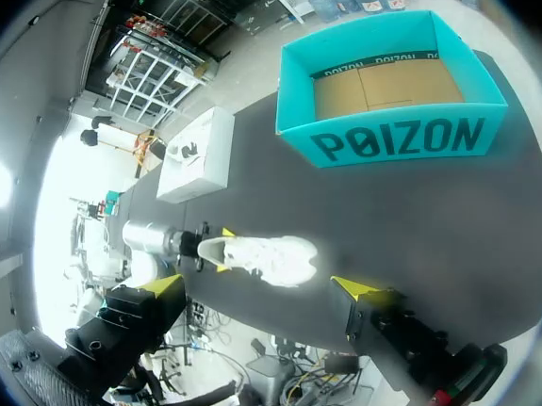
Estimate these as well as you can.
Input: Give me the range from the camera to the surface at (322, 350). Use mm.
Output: ~862mm
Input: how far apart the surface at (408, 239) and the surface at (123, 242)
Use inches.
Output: ~81.4in
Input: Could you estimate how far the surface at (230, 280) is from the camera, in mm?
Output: ~534mm
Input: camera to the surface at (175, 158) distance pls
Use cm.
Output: ~79.1cm
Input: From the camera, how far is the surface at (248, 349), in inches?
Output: ~50.8in
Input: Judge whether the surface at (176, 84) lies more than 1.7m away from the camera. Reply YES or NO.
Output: YES
